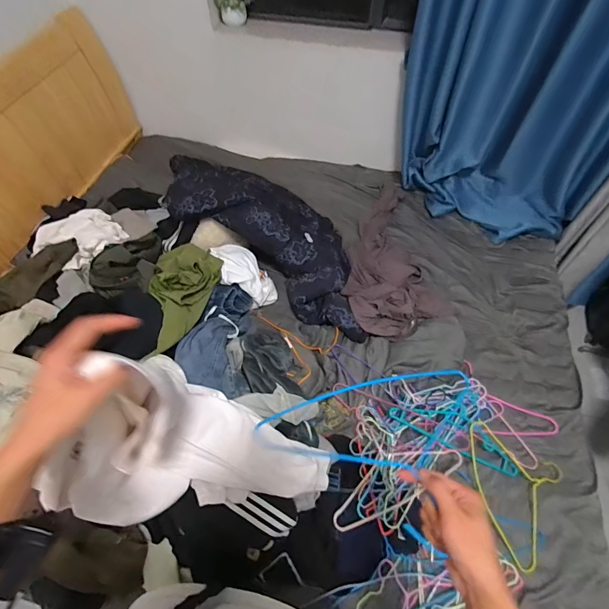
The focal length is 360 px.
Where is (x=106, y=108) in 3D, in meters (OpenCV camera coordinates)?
(-0.870, -0.859, 1.562)

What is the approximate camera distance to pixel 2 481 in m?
0.321

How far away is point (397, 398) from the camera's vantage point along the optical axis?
3.561 feet

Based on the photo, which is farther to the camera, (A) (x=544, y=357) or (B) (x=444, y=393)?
(A) (x=544, y=357)

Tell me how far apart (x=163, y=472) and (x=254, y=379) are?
1.081 feet

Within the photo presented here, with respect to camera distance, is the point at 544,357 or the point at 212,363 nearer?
the point at 212,363

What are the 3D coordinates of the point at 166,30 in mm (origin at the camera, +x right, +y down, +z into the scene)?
(-595, -1181, 1544)

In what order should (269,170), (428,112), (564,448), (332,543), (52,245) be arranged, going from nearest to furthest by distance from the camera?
(332,543), (564,448), (52,245), (428,112), (269,170)

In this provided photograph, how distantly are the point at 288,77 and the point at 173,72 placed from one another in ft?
1.740

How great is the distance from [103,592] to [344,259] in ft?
3.765

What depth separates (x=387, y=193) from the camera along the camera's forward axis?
1567 mm

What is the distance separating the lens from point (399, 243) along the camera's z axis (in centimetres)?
142.1

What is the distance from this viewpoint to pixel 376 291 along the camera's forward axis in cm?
126.6

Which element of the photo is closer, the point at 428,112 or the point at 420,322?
the point at 420,322

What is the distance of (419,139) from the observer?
4.796 feet

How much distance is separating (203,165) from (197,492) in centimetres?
148.6

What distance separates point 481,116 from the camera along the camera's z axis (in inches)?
51.53

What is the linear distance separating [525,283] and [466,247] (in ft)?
0.887

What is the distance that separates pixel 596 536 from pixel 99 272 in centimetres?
152.7

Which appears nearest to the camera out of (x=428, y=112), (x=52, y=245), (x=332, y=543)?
(x=332, y=543)

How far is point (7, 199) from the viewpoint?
127.7cm

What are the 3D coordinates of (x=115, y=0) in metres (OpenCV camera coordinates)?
(-0.753, -1.212, 1.428)

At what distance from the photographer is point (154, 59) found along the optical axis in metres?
1.587
